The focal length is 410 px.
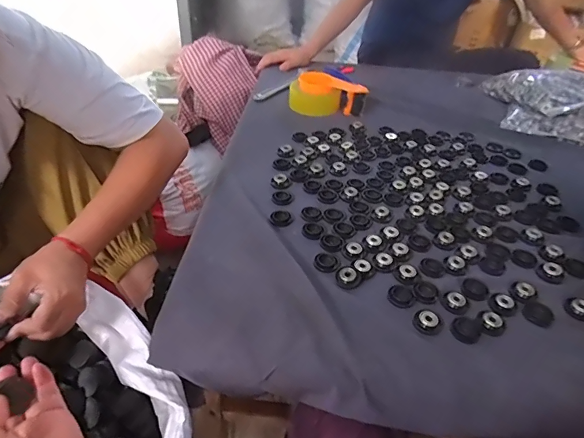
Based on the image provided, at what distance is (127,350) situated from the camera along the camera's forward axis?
46.8 centimetres

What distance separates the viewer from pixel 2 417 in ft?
1.104

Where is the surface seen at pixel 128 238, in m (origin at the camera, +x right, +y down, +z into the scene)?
(-0.259, 0.031, 0.635)

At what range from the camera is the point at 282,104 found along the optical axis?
93.9 cm

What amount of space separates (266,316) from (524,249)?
39.5cm

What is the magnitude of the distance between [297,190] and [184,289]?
26.4cm

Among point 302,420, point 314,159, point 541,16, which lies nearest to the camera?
point 302,420

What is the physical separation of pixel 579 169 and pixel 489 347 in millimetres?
506

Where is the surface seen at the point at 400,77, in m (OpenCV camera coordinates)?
(0.281, -0.367, 1.061)

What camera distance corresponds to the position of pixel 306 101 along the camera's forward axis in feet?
2.989

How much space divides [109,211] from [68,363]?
7.66 inches

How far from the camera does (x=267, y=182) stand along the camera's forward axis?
2.249 feet

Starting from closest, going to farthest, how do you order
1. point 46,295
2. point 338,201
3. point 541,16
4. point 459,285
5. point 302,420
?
point 46,295
point 302,420
point 459,285
point 338,201
point 541,16

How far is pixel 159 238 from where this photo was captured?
42.67 inches

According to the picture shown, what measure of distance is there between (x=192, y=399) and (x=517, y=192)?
616 mm

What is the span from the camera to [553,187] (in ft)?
2.360

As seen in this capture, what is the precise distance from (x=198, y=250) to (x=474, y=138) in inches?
24.40

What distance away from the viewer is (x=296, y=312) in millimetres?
480

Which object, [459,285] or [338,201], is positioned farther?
[338,201]

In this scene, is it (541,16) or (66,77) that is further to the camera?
(541,16)

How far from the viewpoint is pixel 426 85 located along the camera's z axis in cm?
106.6

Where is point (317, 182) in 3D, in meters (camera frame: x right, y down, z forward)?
(0.044, -0.062, 0.695)

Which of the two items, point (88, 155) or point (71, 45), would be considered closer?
point (71, 45)
